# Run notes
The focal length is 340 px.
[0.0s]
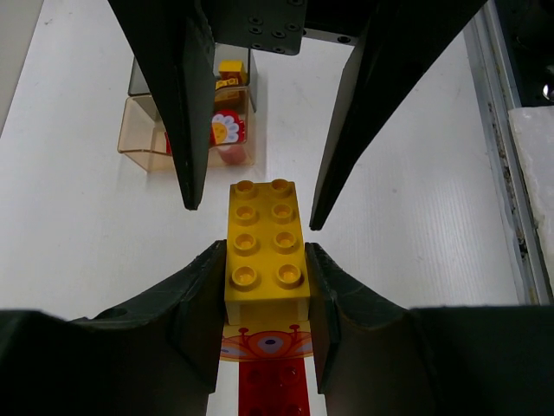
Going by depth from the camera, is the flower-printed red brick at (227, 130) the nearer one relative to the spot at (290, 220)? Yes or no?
No
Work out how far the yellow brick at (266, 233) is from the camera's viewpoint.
14.2 cm
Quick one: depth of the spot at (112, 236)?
43.4 cm
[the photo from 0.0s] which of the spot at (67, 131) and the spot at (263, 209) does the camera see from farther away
The spot at (67, 131)
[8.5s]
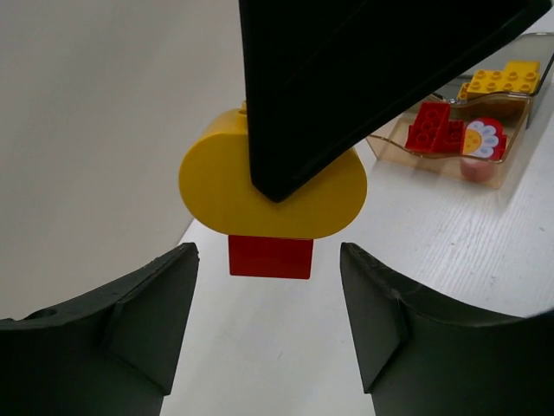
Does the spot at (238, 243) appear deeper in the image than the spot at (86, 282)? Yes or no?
No
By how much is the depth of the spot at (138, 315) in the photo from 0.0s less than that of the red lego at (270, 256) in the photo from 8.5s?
5.7 cm
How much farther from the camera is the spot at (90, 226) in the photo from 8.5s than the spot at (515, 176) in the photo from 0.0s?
6.0 cm
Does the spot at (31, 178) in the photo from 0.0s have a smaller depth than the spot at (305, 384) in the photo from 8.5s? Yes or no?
No
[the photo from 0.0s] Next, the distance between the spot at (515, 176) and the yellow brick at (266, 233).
38.8 cm
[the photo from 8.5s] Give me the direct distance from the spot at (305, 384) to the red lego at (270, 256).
30.6 cm
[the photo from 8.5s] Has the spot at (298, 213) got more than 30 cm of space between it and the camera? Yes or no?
No
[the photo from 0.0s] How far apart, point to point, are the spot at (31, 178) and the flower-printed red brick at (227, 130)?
29.8 cm
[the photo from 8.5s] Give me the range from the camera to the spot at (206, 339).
46.6 cm
